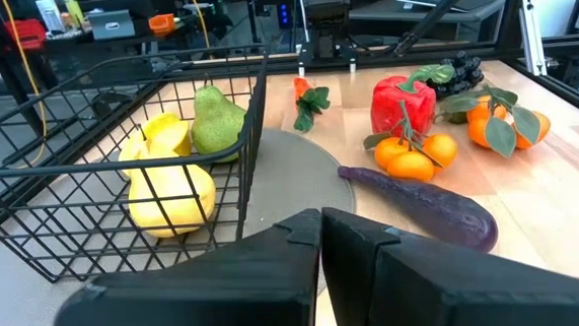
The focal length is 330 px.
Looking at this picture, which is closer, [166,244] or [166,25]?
[166,244]

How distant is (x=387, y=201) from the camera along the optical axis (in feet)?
1.080

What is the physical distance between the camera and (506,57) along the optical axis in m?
0.673

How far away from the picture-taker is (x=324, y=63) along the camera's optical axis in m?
0.708

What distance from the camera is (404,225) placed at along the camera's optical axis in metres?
0.297

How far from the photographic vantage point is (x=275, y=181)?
37.7 cm

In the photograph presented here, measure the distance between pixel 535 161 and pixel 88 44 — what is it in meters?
2.385

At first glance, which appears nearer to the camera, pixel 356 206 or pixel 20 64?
pixel 356 206

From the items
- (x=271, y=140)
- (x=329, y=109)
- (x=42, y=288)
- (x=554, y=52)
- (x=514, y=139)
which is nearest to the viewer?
(x=42, y=288)

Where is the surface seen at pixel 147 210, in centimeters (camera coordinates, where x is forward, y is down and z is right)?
(27.6, 4.0, -12.0)

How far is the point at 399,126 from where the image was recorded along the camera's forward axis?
373 mm

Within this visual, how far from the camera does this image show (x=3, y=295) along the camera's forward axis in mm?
277

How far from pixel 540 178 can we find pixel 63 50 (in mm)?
2576

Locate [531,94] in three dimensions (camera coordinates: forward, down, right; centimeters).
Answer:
(52.4, -11.0, 39.2)

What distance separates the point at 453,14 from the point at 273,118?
0.549m

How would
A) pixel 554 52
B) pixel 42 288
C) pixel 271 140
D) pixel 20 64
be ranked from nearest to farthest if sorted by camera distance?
pixel 42 288 < pixel 271 140 < pixel 554 52 < pixel 20 64

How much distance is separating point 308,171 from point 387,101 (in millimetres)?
122

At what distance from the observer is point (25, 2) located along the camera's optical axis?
2.447 meters

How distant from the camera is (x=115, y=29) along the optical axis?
6.453 feet

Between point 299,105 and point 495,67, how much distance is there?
43.4 cm

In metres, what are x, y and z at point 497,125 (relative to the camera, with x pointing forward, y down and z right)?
(0.369, -0.043, 0.236)

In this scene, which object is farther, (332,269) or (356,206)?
(356,206)

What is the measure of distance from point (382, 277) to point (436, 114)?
0.481 meters
